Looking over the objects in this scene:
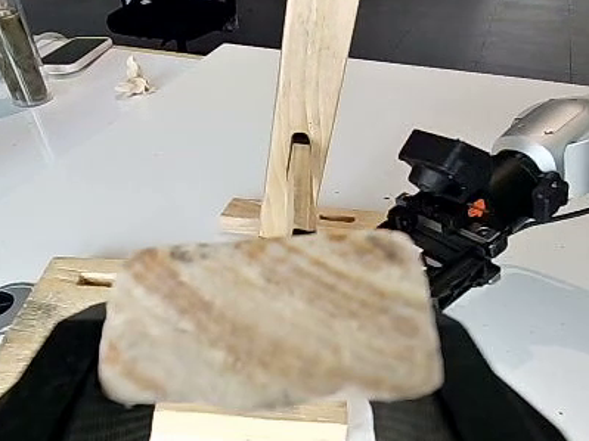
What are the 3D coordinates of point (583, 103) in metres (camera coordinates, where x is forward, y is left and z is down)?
(0.312, -0.182, -0.072)

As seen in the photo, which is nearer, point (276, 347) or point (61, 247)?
point (276, 347)

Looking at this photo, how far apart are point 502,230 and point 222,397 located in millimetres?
266

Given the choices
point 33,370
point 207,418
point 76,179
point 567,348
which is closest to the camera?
point 33,370

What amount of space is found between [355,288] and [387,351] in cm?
1.0

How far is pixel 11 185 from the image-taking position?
1.574 feet

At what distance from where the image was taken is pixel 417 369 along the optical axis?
0.06 m

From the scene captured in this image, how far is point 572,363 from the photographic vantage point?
0.32m

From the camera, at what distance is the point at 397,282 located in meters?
0.07

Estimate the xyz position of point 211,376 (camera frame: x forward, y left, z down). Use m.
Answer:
(0.060, 0.012, 0.022)

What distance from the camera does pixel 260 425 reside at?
252 mm

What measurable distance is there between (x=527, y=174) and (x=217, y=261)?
0.910ft

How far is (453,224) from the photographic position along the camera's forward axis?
0.28 m

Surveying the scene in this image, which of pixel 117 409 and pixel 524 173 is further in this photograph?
pixel 524 173

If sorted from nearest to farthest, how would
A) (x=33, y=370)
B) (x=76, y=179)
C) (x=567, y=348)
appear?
(x=33, y=370)
(x=567, y=348)
(x=76, y=179)

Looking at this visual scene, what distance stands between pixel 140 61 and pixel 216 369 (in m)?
0.81

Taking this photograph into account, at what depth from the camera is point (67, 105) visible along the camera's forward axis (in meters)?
0.64

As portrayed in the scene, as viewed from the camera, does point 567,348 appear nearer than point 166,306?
No

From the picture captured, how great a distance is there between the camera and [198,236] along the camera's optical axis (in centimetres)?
41.7

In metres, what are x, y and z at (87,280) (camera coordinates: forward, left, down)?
(0.341, 0.165, 0.048)

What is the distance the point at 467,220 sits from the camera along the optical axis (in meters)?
0.28

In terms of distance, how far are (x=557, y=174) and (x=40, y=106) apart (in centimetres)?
63.5

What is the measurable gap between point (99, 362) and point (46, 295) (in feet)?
1.01
